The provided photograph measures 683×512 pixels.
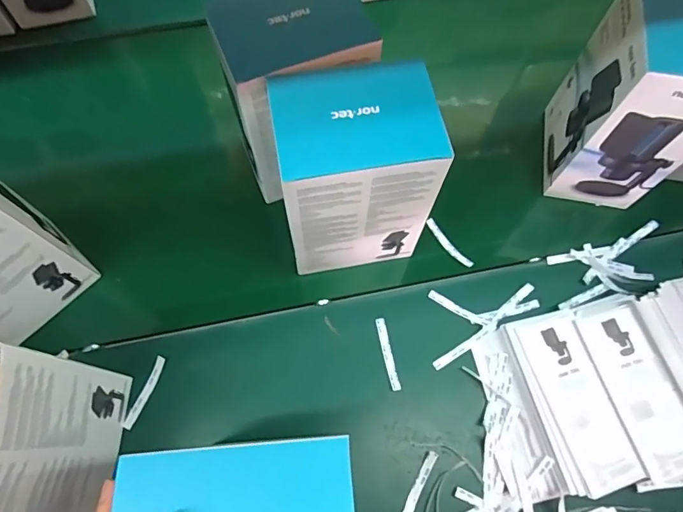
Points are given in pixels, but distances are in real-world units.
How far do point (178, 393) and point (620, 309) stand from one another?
523mm

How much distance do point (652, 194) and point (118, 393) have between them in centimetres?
71.0

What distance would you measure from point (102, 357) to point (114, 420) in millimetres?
95

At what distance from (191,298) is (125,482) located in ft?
1.279

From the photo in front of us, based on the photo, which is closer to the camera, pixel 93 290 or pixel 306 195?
pixel 306 195

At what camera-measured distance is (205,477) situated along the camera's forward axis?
0.951 ft

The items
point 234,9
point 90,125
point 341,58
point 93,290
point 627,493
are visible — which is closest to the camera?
point 341,58

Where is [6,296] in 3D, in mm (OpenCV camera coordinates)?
(-354, 43, 488)

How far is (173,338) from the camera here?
54.7 cm

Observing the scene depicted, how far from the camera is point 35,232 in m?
0.481

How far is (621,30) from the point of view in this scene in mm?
487

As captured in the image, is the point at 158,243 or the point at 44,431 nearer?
the point at 44,431

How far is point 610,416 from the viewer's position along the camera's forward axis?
497 mm

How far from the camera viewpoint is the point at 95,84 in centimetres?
84.7

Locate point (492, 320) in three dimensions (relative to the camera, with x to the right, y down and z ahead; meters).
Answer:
(0.185, 0.078, 0.565)

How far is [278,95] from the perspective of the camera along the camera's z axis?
408mm

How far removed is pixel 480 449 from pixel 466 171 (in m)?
0.938

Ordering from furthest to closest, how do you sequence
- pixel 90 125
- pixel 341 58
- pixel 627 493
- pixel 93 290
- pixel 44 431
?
1. pixel 90 125
2. pixel 93 290
3. pixel 627 493
4. pixel 341 58
5. pixel 44 431

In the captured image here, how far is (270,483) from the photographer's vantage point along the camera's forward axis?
11.44 inches

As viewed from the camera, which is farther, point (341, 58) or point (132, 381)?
point (132, 381)

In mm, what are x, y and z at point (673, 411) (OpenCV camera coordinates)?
(352, 165, 491)

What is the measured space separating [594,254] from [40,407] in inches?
24.49

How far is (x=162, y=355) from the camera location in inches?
21.29
